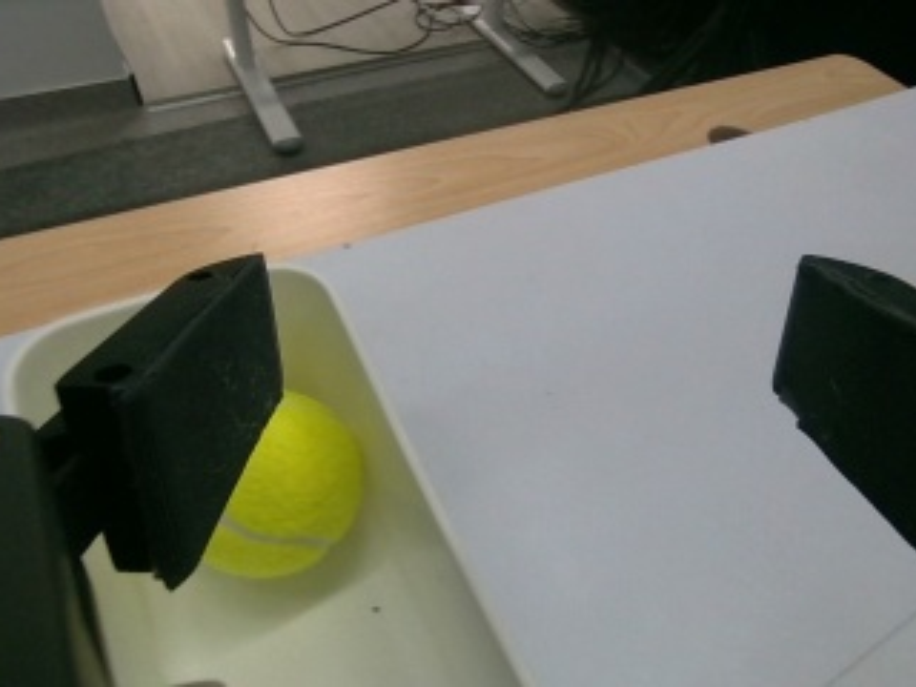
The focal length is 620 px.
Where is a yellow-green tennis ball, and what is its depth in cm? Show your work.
Pixel: (299, 493)
Edges: (260, 576), (335, 419)
Span in the image = √((335 − 260)² + (576 − 419)²) = 174 px
Actual span ≈ 5.9 cm
Depth = focal length × actual span / span in the image = 620 × 5.9 / 174 = 21.0 cm
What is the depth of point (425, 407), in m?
0.291
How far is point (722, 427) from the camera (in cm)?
30.6
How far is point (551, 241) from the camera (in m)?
0.376
